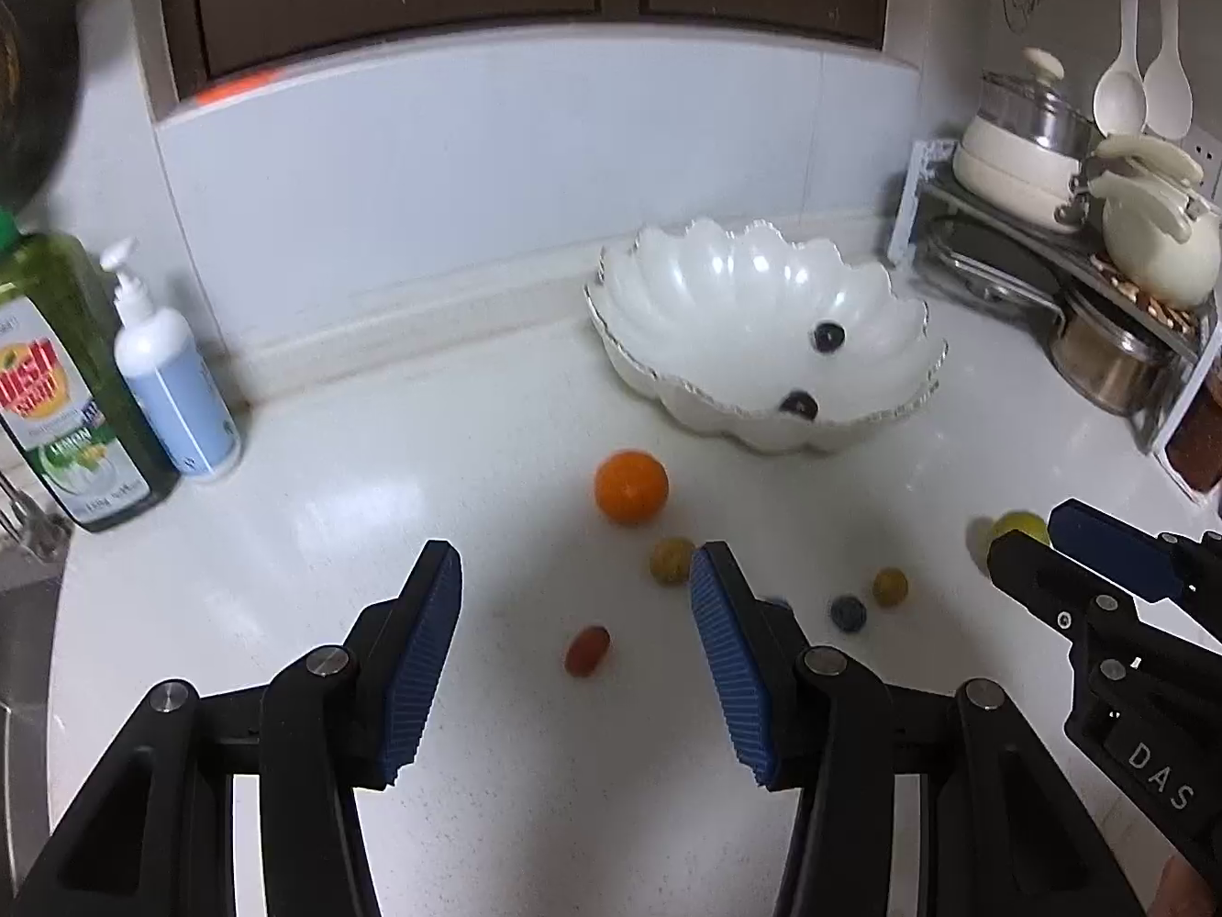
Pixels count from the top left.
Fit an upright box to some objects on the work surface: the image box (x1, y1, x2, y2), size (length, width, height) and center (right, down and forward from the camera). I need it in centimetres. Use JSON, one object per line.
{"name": "orange fruit", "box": [594, 450, 669, 525], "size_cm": [4.1, 3.1, 3.5], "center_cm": [1.1, 2.3, 33.7]}

